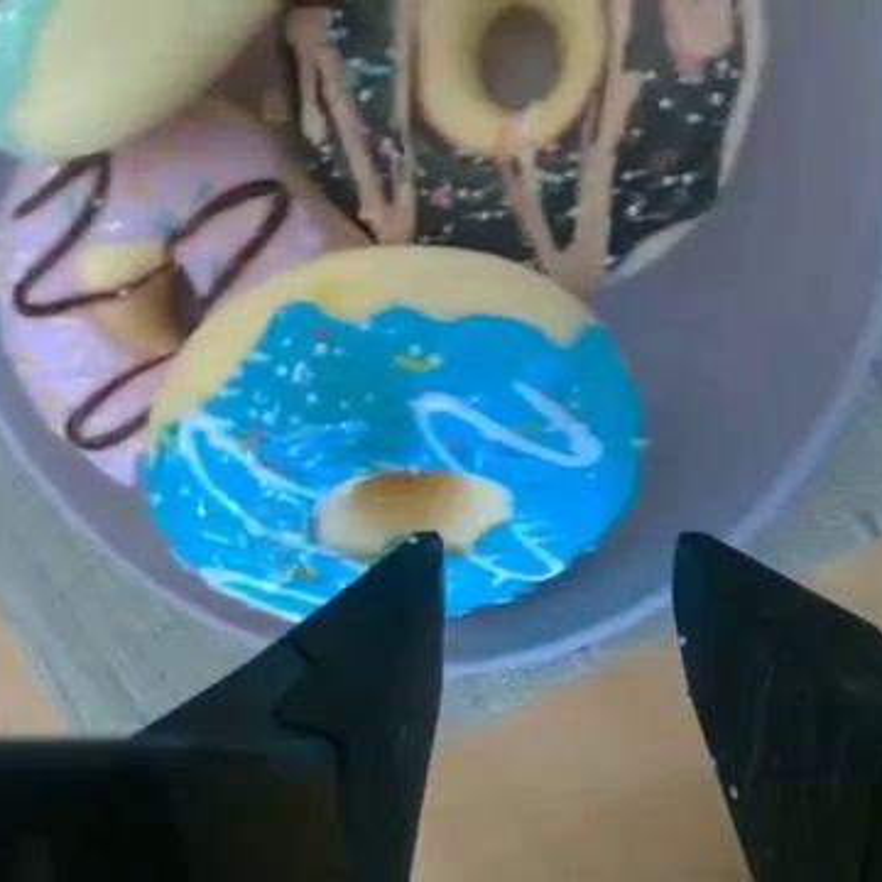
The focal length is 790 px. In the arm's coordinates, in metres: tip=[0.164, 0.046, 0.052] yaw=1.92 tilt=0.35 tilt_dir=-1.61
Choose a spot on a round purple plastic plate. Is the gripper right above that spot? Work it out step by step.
Round purple plastic plate: pixel (851, 295)
Where the gripper would land: (605, 541)
Offset right in the picture ≈ 0.034 m
Offset up in the picture ≈ 0.037 m
Picture right, in the arm's axes = (cos(yaw), sin(yaw)) = (cos(1.92), sin(1.92)) = (-0.342, 0.940)
Picture up, in the arm's axes = (-sin(yaw), cos(yaw)) = (-0.940, -0.342)
Move = offset right × picture right + offset up × picture up = 0.034 × (-0.342, 0.940) + 0.037 × (-0.940, -0.342) = (-0.046, 0.019) m
Target = tip + move = (0.164, 0.046) + (-0.046, 0.019) = (0.118, 0.065) m
Distance to move = √((-0.046)² + 0.019²) = 0.050 m
Lined up (within 0.02 m)? 0.050 ≥ 0.02, so no
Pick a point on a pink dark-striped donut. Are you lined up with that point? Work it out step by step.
Pink dark-striped donut: pixel (123, 273)
Where the gripper would land: (605, 541)
Offset right in the picture ≈ -0.088 m
Offset up in the picture ≈ 0.039 m
Picture right, in the arm's axes = (cos(yaw), sin(yaw)) = (cos(1.92), sin(1.92)) = (-0.342, 0.940)
Picture up, in the arm's axes = (-sin(yaw), cos(yaw)) = (-0.940, -0.342)
Move = offset right × picture right + offset up × picture up = -0.088 × (-0.342, 0.940) + 0.039 × (-0.940, -0.342) = (-0.007, -0.096) m
Target = tip + move = (0.164, 0.046) + (-0.007, -0.096) = (0.157, -0.050) m
Distance to move = √((-0.007)² + (-0.096)²) = 0.096 m
Lined up (within 0.02 m)? 0.096 ≥ 0.02, so no
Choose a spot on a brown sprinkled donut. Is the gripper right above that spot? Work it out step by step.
Brown sprinkled donut: pixel (503, 101)
Where the gripper would land: (605, 541)
Offset right in the picture ≈ -0.018 m
Offset up in the picture ≈ 0.065 m
Picture right, in the arm's axes = (cos(yaw), sin(yaw)) = (cos(1.92), sin(1.92)) = (-0.342, 0.940)
Picture up, in the arm's axes = (-sin(yaw), cos(yaw)) = (-0.940, -0.342)
Move = offset right × picture right + offset up × picture up = -0.018 × (-0.342, 0.940) + 0.065 × (-0.940, -0.342) = (-0.055, -0.039) m
Target = tip + move = (0.164, 0.046) + (-0.055, -0.039) = (0.109, 0.007) m
Distance to move = √((-0.055)² + (-0.039)²) = 0.067 m
Lined up (within 0.02 m)? 0.067 ≥ 0.02, so no
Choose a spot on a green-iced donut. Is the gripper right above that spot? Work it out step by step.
Green-iced donut: pixel (64, 62)
Where the gripper would land: (605, 541)
Offset right in the picture ≈ -0.070 m
Offset up in the picture ≈ 0.068 m
Picture right, in the arm's axes = (cos(yaw), sin(yaw)) = (cos(1.92), sin(1.92)) = (-0.342, 0.940)
Picture up, in the arm's axes = (-sin(yaw), cos(yaw)) = (-0.940, -0.342)
Move = offset right × picture right + offset up × picture up = -0.070 × (-0.342, 0.940) + 0.068 × (-0.940, -0.342) = (-0.040, -0.089) m
Target = tip + move = (0.164, 0.046) + (-0.040, -0.089) = (0.124, -0.043) m
Distance to move = √((-0.040)² + (-0.089)²) = 0.098 m
Lined up (within 0.02 m)? 0.098 ≥ 0.02, so no
